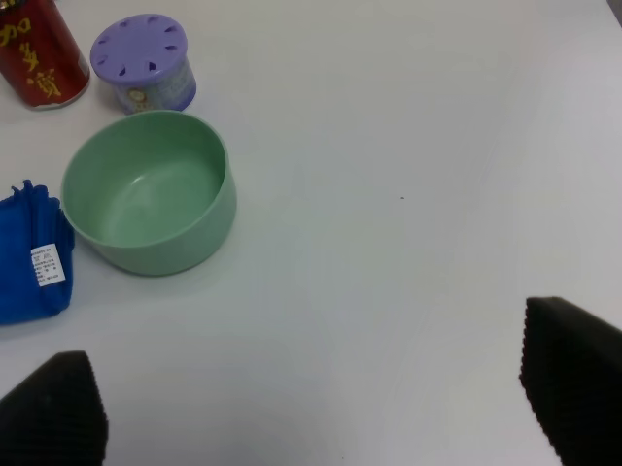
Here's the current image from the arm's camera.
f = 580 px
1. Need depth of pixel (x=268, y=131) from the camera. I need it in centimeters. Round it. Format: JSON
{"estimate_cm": 51}
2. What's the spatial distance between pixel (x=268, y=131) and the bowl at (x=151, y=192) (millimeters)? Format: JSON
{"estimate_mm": 115}
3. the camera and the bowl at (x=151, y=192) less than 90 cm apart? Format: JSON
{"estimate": true}
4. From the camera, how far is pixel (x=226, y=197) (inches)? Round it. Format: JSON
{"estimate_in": 17}
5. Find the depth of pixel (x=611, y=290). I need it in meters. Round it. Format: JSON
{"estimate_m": 0.39}
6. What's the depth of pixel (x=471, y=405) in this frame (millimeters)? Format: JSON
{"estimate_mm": 356}
